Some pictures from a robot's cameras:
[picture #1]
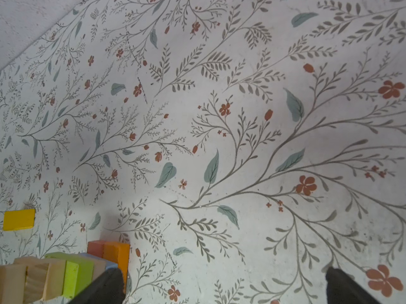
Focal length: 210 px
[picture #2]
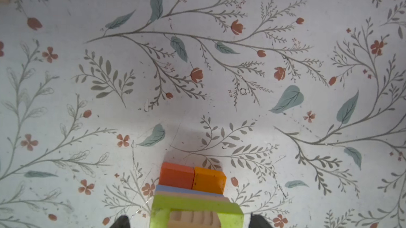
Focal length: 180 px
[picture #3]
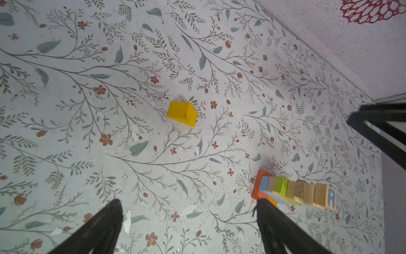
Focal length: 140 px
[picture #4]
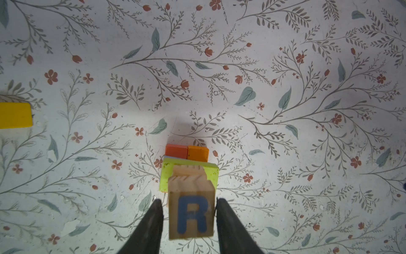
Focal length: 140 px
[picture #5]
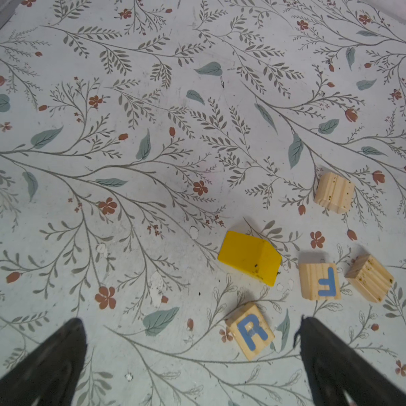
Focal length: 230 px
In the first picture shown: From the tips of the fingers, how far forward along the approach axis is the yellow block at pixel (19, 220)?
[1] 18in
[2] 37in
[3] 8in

[3] 8in

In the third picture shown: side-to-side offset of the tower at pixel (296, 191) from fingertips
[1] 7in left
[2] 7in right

[2] 7in right

